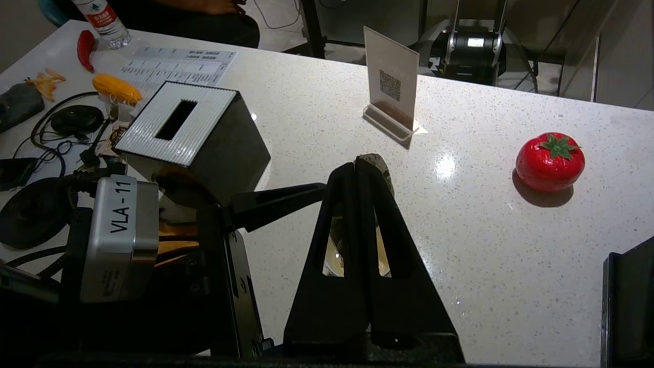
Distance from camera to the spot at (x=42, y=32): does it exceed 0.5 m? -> Yes
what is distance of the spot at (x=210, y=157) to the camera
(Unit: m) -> 0.427 m
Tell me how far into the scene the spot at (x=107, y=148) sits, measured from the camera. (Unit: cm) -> 65.5 cm
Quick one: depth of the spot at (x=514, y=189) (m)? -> 0.469 m
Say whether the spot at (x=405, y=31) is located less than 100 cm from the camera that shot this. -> No
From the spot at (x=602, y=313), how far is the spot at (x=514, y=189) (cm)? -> 17.7 cm
